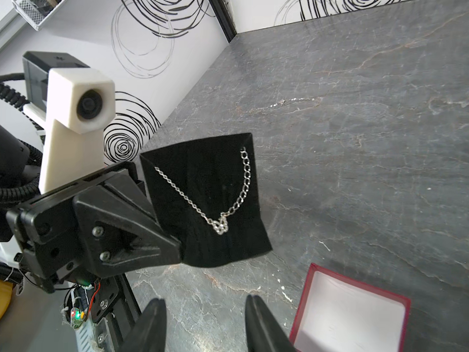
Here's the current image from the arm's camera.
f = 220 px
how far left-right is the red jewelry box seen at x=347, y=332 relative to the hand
140 mm right
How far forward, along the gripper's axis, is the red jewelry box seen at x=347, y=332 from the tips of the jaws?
71 mm
